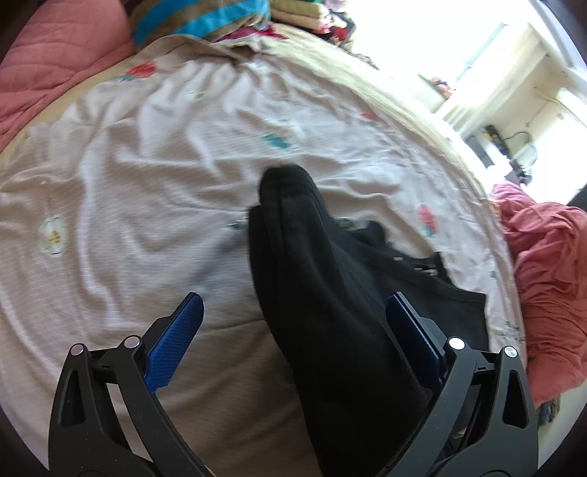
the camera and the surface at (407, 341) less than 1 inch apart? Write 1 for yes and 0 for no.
0

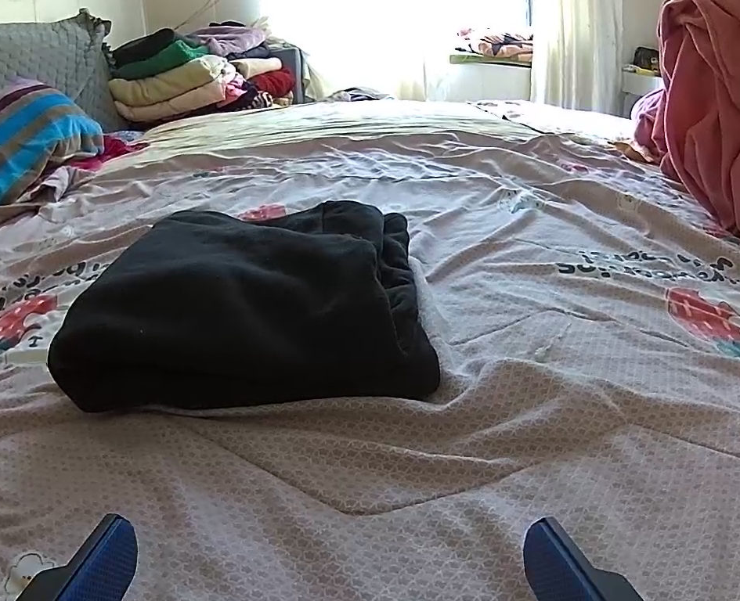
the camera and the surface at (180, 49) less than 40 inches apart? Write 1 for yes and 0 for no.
0

